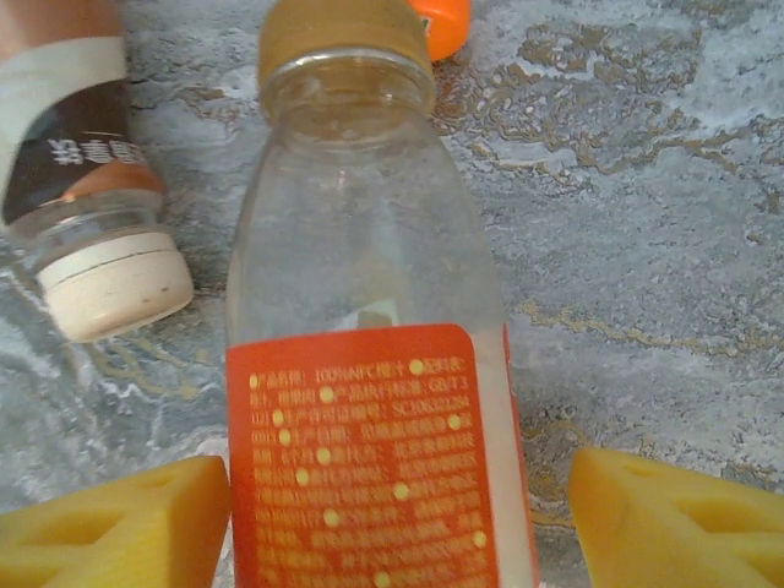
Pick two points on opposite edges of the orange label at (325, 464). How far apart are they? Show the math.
True size ≈ 4.1 cm
Opposite edges: (231, 470), (484, 455)
Apparent size = √((484 − 231)² + (470 − 455)²) = 253 px
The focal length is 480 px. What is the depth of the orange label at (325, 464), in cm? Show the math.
Depth = focal length × true size / apparent size = 480 × 4.1 / 253 = 7.8 cm
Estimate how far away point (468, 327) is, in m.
0.081
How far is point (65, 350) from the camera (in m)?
0.139
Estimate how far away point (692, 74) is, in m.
0.132
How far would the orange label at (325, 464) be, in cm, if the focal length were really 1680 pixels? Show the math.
Depth = focal length × true size / apparent size = 1680 × 4.1 / 253 = 27.2 cm
